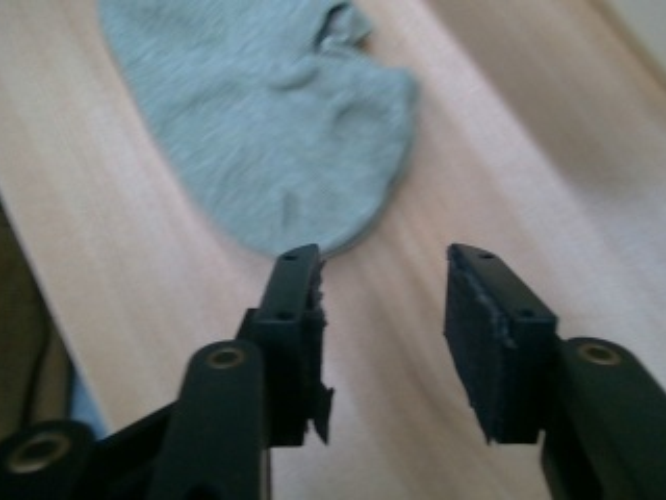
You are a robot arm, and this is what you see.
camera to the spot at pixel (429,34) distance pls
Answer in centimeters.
15.8

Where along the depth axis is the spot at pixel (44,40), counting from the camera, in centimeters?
18.6

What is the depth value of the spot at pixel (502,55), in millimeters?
152

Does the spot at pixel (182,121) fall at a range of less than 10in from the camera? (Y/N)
Y

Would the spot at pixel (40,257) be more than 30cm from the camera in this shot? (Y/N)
N

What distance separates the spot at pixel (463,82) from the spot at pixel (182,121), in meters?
0.103

